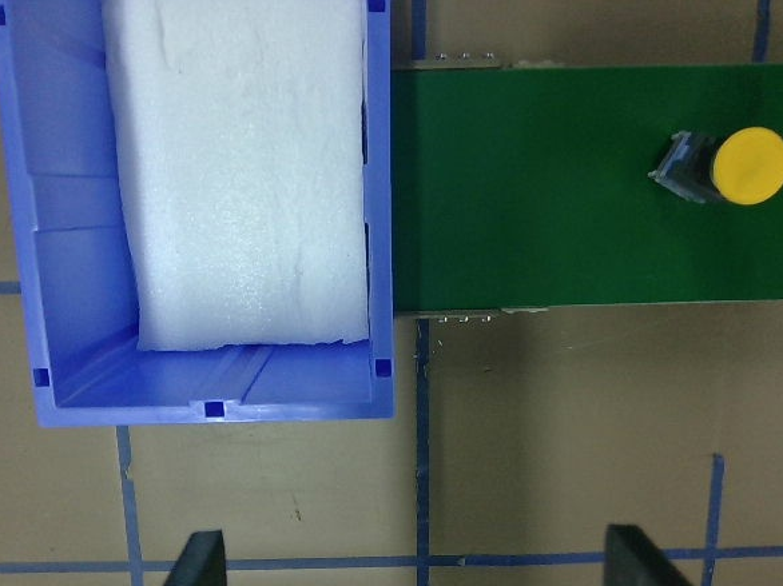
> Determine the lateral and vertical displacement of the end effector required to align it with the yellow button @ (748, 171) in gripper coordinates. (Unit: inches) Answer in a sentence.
To line the gripper up with the yellow button @ (748, 171) in its own frame, it should move 7.4 in right and 4.6 in up.
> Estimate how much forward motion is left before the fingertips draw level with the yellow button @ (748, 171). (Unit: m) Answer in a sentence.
The fingertips would come level with the yellow button @ (748, 171) after a forward move of 0.176 m.
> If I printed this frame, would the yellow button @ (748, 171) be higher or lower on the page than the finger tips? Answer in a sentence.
In the frame, the yellow button @ (748, 171) appears higher than the finger tips.
